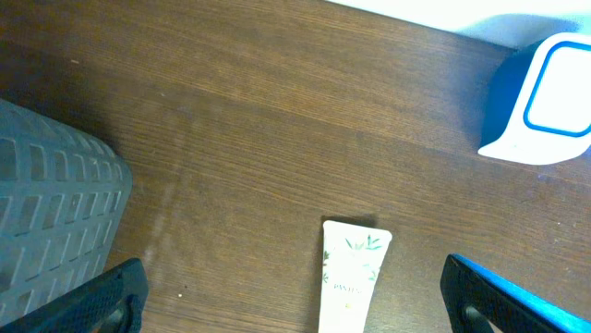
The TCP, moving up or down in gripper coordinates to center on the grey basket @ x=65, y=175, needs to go 1.1 inches down.
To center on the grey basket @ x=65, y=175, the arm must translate left.
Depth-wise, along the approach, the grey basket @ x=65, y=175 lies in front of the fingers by 4.7 inches.
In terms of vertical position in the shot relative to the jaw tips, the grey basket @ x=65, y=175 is further up.
